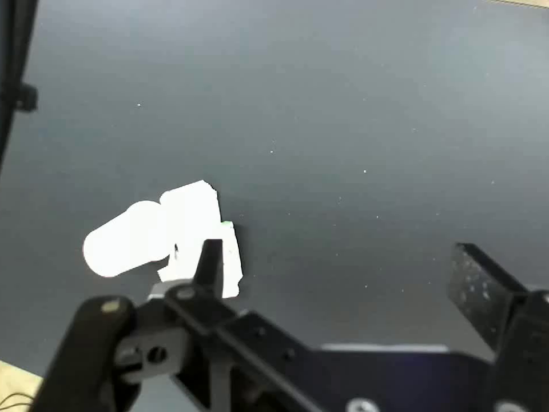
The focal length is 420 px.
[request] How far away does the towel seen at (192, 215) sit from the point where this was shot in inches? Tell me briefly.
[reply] 23.1 inches or so.
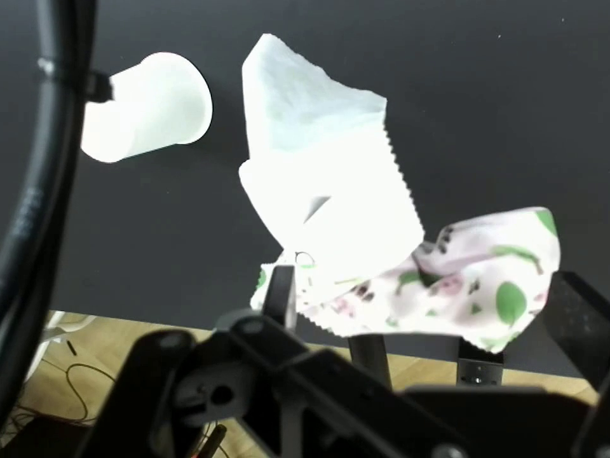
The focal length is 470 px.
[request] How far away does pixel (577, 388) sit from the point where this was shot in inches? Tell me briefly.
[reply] 46.8 inches or so.
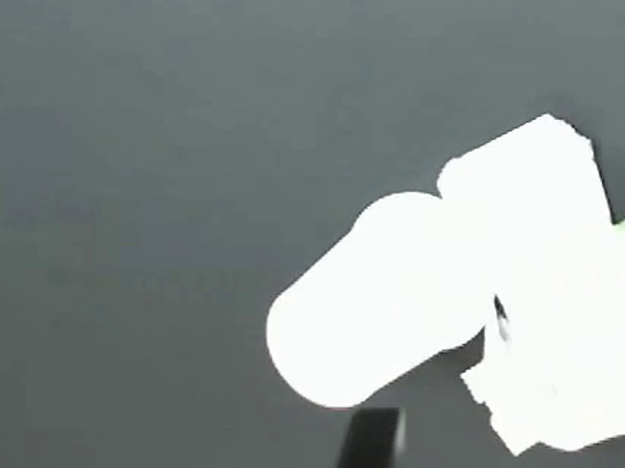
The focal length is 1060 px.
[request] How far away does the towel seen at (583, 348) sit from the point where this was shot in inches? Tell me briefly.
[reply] 20.8 inches or so.
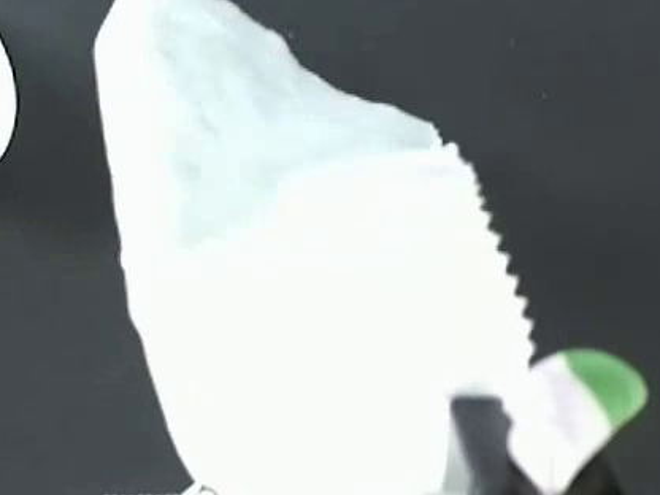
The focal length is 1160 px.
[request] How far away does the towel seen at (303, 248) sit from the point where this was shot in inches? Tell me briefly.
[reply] 7.2 inches or so.
